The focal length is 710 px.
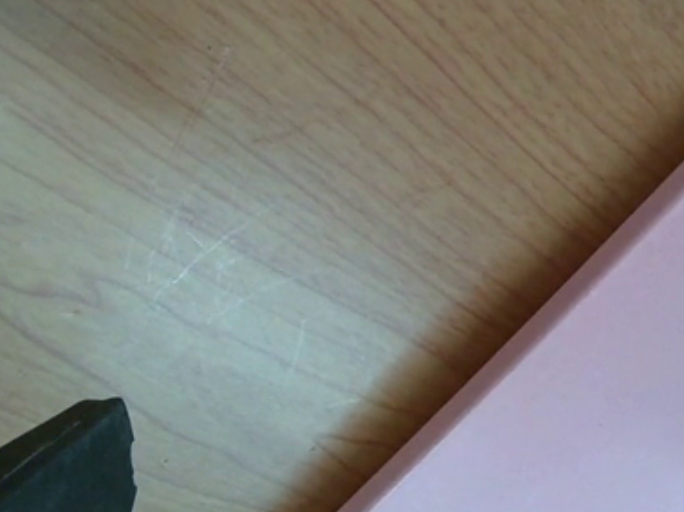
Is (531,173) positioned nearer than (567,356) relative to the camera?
Yes

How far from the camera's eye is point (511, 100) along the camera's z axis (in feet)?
0.470

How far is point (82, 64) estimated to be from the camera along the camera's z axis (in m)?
0.126

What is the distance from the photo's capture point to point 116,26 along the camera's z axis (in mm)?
124

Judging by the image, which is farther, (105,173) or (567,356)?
(567,356)

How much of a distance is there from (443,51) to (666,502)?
0.558ft

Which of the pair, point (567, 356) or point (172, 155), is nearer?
point (172, 155)

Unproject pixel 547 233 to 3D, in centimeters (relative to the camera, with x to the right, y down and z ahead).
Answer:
(4.9, -0.5, 16.3)

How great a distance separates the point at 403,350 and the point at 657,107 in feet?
0.272

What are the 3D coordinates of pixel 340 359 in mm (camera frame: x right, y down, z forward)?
(0, 24, 172)

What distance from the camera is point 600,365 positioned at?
0.604 feet

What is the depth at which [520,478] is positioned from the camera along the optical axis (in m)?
0.201

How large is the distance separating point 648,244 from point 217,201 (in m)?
0.101

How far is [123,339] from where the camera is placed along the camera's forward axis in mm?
158

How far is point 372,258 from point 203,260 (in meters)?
0.036

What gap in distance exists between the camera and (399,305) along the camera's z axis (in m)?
0.167

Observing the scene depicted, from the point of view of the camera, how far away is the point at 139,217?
0.472ft

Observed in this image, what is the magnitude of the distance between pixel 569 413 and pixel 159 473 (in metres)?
0.106

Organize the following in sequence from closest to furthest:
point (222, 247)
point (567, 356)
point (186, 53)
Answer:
point (186, 53) → point (222, 247) → point (567, 356)

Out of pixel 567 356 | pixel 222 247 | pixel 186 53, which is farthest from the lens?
pixel 567 356

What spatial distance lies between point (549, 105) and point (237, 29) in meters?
0.066

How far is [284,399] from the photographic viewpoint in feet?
0.575

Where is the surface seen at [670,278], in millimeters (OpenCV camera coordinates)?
(84, 6, 173)
